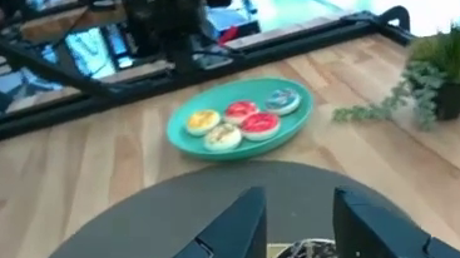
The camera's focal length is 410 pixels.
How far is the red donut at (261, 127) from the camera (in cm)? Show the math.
Real size ≈ 5.0 cm
Edge pixels: (241, 126), (280, 126)
Apparent size = 280 − 241 = 39 px
Distance from the camera = focal length × real size / apparent size = 410 × 5.0 / 39 = 52.6 cm
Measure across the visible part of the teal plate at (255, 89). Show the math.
Real size ≈ 19.6 cm
Edge pixels: (169, 137), (312, 102)
Apparent size = √((312 − 169)² + (137 − 102)²) = 147 px
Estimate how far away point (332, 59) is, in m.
0.70
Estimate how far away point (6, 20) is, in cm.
163.6
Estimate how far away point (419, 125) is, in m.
0.49
